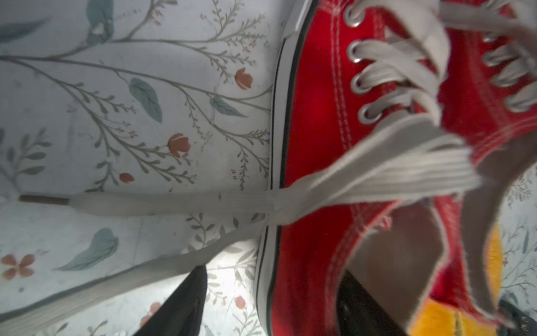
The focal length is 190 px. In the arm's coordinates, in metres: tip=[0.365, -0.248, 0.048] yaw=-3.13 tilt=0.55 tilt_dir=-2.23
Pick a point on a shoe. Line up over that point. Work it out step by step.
Shoe: at (342, 98)
Spot straight below the gripper: (251, 248)
Offset right in the image ≈ 0.034 m
Offset up in the image ≈ 0.083 m
Image right, in the arm's axes = (cos(yaw), sin(yaw)) = (cos(-3.13), sin(-3.13)) = (-1.000, -0.012)
Image up, in the arm's axes = (-sin(yaw), cos(yaw)) = (0.012, -1.000)
Move = offset right × image right + offset up × image up = 0.034 × (-1.000, -0.012) + 0.083 × (0.012, -1.000) = (-0.033, -0.083) m
New position = tip + move = (0.365, -0.248) + (-0.033, -0.083) = (0.332, -0.331) m
Length of the move = √((-0.033)² + (-0.083)²) = 0.089 m
Lined up to begin with (within 0.02 m)? 0.089 ≥ 0.02, so no
